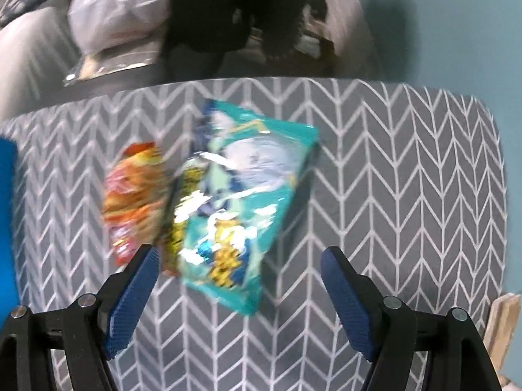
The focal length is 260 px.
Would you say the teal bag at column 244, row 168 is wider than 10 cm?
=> nope
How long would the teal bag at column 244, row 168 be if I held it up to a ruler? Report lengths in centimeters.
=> It's about 15.5 cm long.
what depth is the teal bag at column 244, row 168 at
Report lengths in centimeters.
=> Around 19.9 cm.
